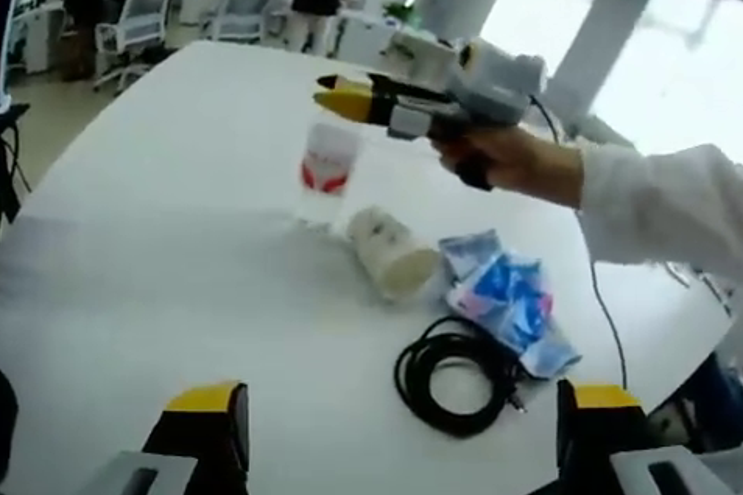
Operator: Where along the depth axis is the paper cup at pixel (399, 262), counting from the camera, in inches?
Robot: 12
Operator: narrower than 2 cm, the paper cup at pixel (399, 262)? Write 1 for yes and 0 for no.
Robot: 0
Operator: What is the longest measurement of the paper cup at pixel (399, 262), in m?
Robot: 0.10
